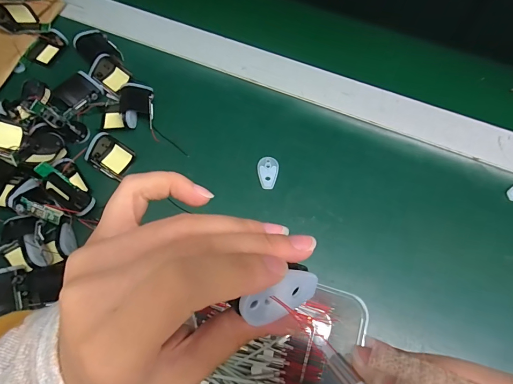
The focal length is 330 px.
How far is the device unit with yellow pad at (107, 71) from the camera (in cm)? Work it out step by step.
Edges: (94, 59), (125, 85)
Actual size ~ 4.8 cm
Size in the image = sqrt((125 - 94)**2 + (85 - 59)**2) = 40 px
Distance = focal length * actual size / size in the image = 330 * 4.8 / 40 = 39.6 cm
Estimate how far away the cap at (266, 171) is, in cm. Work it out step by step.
Edges: (267, 156), (267, 190)
Actual size ~ 3.6 cm
Size in the image = 190 - 156 = 34 px
Distance = focal length * actual size / size in the image = 330 * 3.6 / 34 = 34.9 cm
